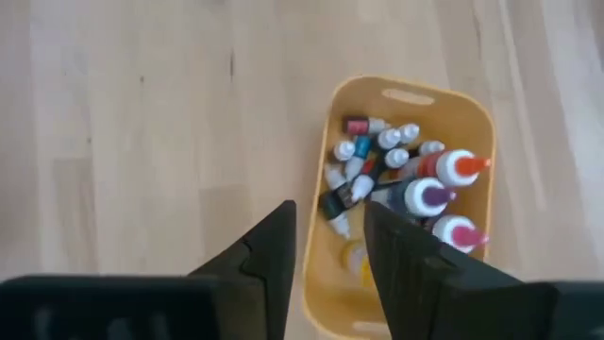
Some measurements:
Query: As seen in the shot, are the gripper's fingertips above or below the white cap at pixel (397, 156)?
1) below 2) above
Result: 1) below
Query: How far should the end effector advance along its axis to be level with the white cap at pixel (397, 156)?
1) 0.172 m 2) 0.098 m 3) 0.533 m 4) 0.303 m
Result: 1) 0.172 m
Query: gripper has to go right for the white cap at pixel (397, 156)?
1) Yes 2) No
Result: 1) Yes
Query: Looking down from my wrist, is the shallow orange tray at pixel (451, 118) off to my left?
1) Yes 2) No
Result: 2) No
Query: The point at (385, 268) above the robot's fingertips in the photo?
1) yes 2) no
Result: 2) no
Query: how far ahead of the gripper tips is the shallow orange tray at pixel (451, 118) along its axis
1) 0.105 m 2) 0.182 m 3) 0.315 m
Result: 2) 0.182 m
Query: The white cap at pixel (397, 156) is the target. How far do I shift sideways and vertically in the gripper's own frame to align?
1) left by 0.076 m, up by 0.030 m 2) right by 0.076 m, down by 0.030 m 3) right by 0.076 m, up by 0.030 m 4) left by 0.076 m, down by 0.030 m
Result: 2) right by 0.076 m, down by 0.030 m
